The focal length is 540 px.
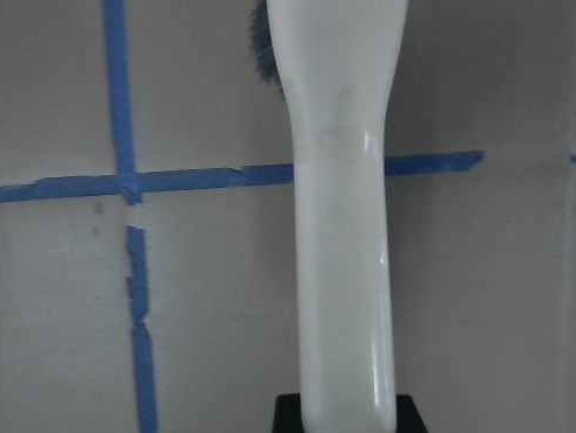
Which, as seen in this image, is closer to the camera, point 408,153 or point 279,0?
point 279,0

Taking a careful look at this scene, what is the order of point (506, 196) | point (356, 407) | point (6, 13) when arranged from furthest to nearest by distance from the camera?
point (506, 196) → point (6, 13) → point (356, 407)

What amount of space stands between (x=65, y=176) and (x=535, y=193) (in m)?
0.251

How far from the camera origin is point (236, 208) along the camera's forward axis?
278 millimetres

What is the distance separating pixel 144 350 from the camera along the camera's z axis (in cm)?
27.9

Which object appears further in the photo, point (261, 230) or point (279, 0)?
point (261, 230)

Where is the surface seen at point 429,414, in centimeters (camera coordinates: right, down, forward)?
(8.3, 11.6, 31.2)

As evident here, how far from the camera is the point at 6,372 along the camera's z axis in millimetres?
269

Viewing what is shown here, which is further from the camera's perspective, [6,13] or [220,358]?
[220,358]

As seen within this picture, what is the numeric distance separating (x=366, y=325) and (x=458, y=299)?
0.615ft

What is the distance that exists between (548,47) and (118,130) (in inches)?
9.16

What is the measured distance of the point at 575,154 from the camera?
0.308 meters

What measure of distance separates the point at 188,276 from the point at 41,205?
0.253 ft

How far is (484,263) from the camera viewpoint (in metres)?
0.306

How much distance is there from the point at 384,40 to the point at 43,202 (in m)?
0.190

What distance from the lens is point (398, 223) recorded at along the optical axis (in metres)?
0.294

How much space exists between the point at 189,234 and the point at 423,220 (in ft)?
0.415

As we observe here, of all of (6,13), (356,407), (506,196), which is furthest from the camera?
(506,196)

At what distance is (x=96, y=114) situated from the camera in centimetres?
26.2

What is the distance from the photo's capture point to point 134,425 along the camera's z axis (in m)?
0.283

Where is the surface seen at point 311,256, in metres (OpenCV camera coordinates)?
(0.006, 0.010, 0.140)

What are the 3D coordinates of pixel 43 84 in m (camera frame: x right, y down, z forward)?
(-0.113, -0.061, 0.256)

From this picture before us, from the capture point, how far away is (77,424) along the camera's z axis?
27.8cm
